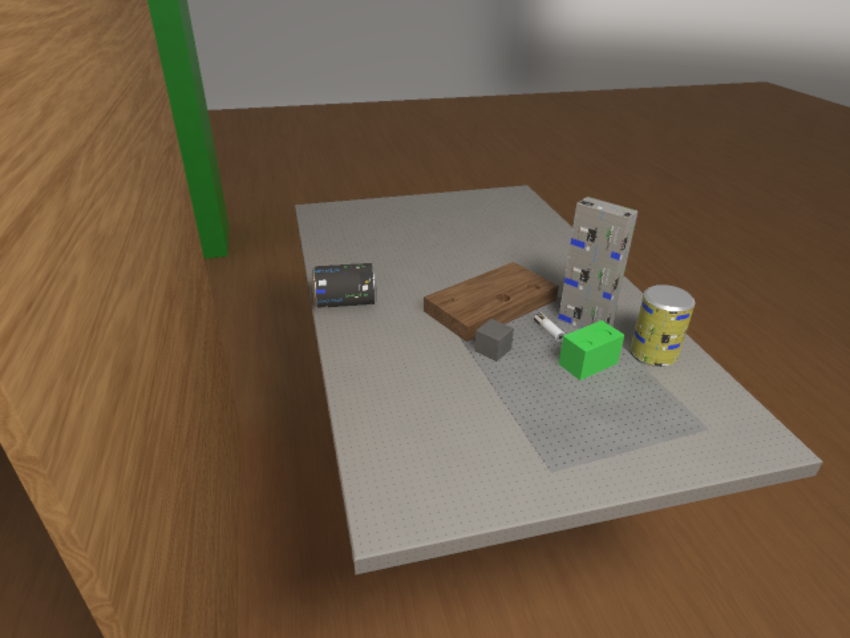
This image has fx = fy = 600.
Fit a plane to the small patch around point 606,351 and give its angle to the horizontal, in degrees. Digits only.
89
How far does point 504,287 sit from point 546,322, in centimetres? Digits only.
11.1
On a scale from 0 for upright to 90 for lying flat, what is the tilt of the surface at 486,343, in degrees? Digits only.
1
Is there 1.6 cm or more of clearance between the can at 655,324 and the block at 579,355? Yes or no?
yes
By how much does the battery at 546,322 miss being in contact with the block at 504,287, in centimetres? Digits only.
2.7
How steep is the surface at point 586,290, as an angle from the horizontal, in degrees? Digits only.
90
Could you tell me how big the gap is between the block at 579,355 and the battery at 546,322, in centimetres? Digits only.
4.3
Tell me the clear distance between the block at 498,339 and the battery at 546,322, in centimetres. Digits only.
7.6
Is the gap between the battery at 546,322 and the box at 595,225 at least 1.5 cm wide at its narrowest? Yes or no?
yes
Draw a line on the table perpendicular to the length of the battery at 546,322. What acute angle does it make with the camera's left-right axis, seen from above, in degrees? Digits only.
25
